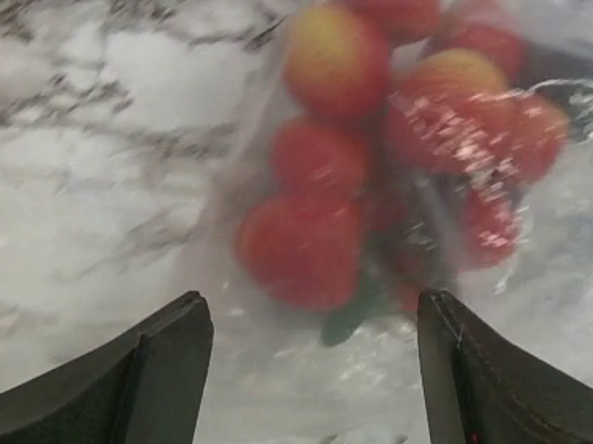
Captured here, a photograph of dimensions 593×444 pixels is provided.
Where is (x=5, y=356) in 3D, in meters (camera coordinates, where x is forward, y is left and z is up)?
(0.225, 0.101, -0.047)

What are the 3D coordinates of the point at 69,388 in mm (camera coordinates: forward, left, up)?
(89, 31, -23)

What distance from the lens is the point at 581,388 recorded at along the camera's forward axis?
85 mm

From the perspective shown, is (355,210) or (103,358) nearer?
(103,358)

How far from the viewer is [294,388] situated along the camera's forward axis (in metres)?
0.261

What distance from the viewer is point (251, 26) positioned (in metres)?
0.271

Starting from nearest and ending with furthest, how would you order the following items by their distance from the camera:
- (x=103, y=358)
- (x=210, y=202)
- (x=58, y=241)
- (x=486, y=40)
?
(x=103, y=358), (x=486, y=40), (x=58, y=241), (x=210, y=202)

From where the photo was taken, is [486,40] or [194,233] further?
[194,233]

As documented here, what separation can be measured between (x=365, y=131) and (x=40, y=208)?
12.1 centimetres

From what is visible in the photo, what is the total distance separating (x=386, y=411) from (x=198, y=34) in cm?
18.0

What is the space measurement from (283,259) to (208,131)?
84 millimetres

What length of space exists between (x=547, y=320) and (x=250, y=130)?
0.178 metres

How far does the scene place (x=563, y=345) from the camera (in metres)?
0.313

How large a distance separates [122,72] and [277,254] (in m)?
0.105

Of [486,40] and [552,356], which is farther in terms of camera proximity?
[552,356]

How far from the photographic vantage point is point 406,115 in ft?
0.588

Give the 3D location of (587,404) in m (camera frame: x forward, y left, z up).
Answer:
(0.077, -0.037, -0.023)

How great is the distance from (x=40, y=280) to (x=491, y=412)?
0.193m

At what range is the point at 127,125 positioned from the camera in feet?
0.815

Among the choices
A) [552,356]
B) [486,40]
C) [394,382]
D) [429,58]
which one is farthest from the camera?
[552,356]

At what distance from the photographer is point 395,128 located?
184mm

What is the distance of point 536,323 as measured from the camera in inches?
12.14

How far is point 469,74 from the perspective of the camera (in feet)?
0.601
